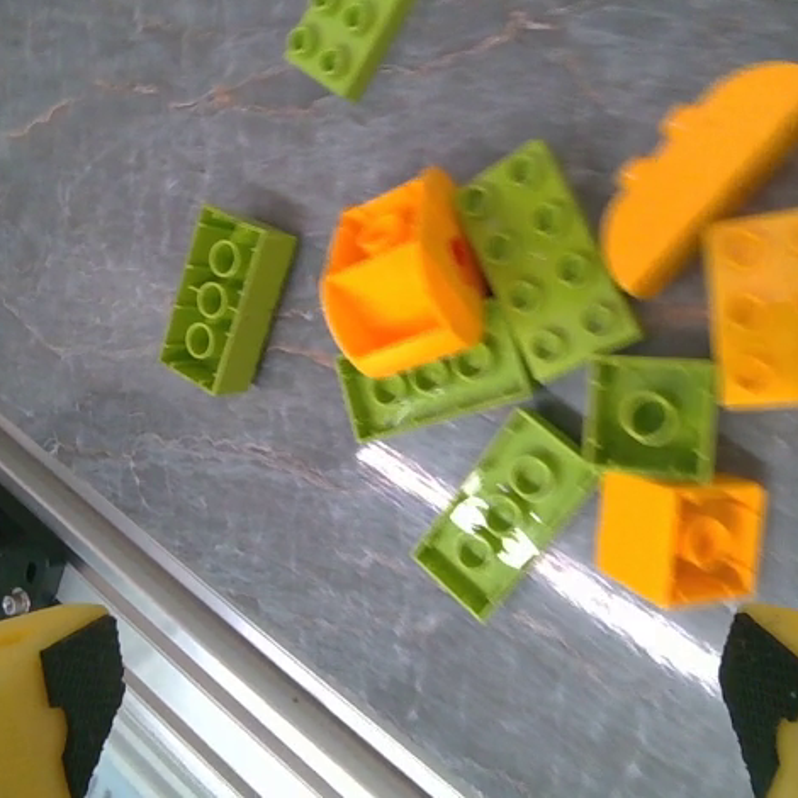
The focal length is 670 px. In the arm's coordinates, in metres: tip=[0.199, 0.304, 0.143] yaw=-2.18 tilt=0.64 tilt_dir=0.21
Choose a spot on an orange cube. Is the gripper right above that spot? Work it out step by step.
Orange cube: pixel (679, 544)
Where the gripper would land: (601, 495)
Offset right in the image ≈ 0.022 m
Offset up in the image ≈ -0.010 m
Image right, in the arm's axes = (cos(yaw), sin(yaw)) = (cos(-2.18), sin(-2.18)) = (-0.572, -0.820)
Image up, in the arm's axes = (-sin(yaw), cos(yaw)) = (0.820, -0.572)
Move = offset right * image right + offset up * image up = 0.022 * (-0.572, -0.820) + (-0.010) * (0.820, -0.572) = (-0.021, -0.012) m
New position = tip + move = (0.199, 0.304) + (-0.021, -0.012) = (0.178, 0.292) m
Length of the move = sqrt((-0.021)^2 + (-0.012)^2) = 0.024 m
Lined up (within 0.02 m)? 0.024 >= 0.02, so no
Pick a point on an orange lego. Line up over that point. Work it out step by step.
Orange lego: pixel (725, 143)
Where the gripper would land: (601, 495)
Offset right in the image ≈ 0.032 m
Offset up in the image ≈ 0.090 m
Image right, in the arm's axes = (cos(yaw), sin(yaw)) = (cos(-2.18), sin(-2.18)) = (-0.572, -0.820)
Image up, in the arm's axes = (-sin(yaw), cos(yaw)) = (0.820, -0.572)
Move = offset right * image right + offset up * image up = 0.032 * (-0.572, -0.820) + 0.090 * (0.820, -0.572) = (0.055, -0.078) m
New position = tip + move = (0.199, 0.304) + (0.055, -0.078) = (0.254, 0.226) m
Length of the move = sqrt(0.055^2 + (-0.078)^2) = 0.095 m
Lined up before the move (within 0.02 m)? 0.095 >= 0.02, so no
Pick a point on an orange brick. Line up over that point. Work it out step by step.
Orange brick: pixel (781, 289)
Where the gripper would land: (601, 495)
Offset right in the image ≈ 0.045 m
Offset up in the image ≈ 0.057 m
Image right, in the arm's axes = (cos(yaw), sin(yaw)) = (cos(-2.18), sin(-2.18)) = (-0.572, -0.820)
Image up, in the arm's axes = (-sin(yaw), cos(yaw)) = (0.820, -0.572)
Move = offset right * image right + offset up * image up = 0.045 * (-0.572, -0.820) + 0.057 * (0.820, -0.572) = (0.021, -0.070) m
New position = tip + move = (0.199, 0.304) + (0.021, -0.070) = (0.220, 0.234) m
Length of the move = sqrt(0.021^2 + (-0.070)^2) = 0.073 m
Lined up before the move (within 0.02 m)? 0.073 >= 0.02, so no
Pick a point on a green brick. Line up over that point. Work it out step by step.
Green brick: pixel (238, 262)
Where the gripper would land: (601, 495)
Offset right in the image ≈ -0.126 m
Offset up in the image ≈ 0.074 m
Image right, in the arm's axes = (cos(yaw), sin(yaw)) = (cos(-2.18), sin(-2.18)) = (-0.572, -0.820)
Image up, in the arm's axes = (-sin(yaw), cos(yaw)) = (0.820, -0.572)
Move = offset right * image right + offset up * image up = -0.126 * (-0.572, -0.820) + 0.074 * (0.820, -0.572) = (0.133, 0.061) m
New position = tip + move = (0.199, 0.304) + (0.133, 0.061) = (0.332, 0.365) m
Length of the move = sqrt(0.133^2 + 0.061^2) = 0.146 m
Lined up before the move (within 0.02 m)? 0.146 >= 0.02, so no
